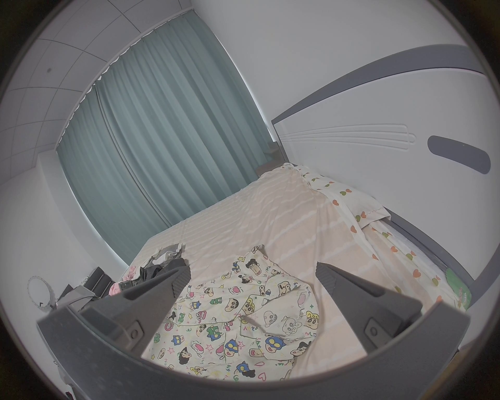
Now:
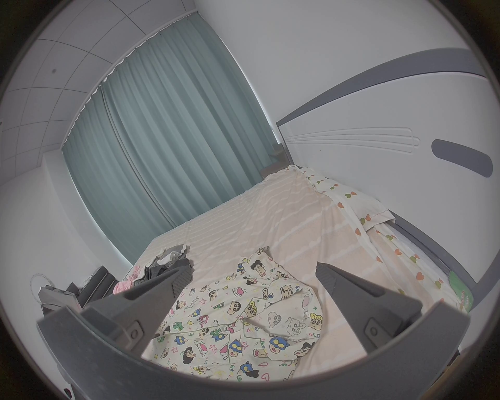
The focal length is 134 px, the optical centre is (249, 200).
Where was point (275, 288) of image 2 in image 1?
[272, 284]
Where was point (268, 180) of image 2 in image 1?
[263, 178]
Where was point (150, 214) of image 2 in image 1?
[145, 214]
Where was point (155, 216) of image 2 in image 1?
[150, 215]
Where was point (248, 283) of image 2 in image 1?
[243, 281]
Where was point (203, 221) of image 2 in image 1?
[198, 220]
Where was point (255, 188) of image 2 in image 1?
[251, 186]
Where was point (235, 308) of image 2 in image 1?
[233, 306]
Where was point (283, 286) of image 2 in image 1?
[280, 283]
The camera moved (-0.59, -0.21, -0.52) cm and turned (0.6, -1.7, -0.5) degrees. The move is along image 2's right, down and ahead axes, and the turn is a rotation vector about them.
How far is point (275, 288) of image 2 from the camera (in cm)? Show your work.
Same point in image 1: (272, 284)
Lens distortion: too large to triangulate
Depth ≈ 34.1 cm
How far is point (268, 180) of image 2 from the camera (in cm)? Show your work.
Same point in image 1: (263, 178)
Lens distortion: small
Without the rotation = (263, 178) rotated by (-0.6, 1.7, 0.5) degrees = (267, 180)
Shift in x = 267 - 268 = -1 px, too small to triangulate
Depth ≈ 122.6 cm
